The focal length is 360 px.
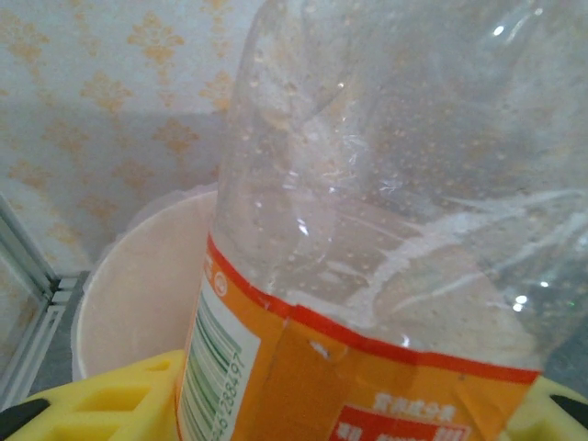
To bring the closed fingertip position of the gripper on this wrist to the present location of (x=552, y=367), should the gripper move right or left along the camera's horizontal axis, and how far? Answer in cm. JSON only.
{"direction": "right", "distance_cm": 41.8}

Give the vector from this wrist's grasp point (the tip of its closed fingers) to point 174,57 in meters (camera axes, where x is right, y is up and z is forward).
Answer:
(-0.133, 0.222, 0.317)

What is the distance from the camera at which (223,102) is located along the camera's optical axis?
45.2 cm

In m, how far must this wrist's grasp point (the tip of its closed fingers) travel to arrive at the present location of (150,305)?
0.33

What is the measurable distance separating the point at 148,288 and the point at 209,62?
0.26 meters

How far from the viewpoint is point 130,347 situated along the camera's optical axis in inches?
13.15

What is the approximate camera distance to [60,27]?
15.02 inches

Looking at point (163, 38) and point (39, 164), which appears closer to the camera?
point (163, 38)

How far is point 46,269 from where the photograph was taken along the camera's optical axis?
25.39 inches

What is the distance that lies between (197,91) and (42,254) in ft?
1.42

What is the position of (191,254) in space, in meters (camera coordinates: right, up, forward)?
(-0.112, -0.037, 0.412)

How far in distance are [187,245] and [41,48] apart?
0.27 meters

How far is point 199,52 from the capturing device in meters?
0.41

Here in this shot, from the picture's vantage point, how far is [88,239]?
60.9cm

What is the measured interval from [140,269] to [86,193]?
0.26 metres

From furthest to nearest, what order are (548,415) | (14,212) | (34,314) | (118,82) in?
(34,314) > (14,212) > (118,82) > (548,415)

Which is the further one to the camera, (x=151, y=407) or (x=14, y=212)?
(x=14, y=212)

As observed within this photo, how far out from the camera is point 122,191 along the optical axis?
543 mm

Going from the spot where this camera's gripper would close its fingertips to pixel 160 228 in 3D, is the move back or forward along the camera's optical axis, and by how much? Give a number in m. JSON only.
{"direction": "forward", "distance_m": 0.269}

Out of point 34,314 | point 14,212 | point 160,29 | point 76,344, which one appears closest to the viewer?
point 76,344

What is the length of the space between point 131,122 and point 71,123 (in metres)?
0.08

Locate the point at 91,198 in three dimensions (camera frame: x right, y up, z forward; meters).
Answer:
(-0.302, 0.034, 0.548)

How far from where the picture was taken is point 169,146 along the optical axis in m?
0.49

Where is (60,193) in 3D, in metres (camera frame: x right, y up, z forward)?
(-0.344, 0.042, 0.537)

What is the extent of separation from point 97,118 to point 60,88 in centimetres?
5.1

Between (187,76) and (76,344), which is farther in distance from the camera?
(187,76)

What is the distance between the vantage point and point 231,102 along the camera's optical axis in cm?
43.9
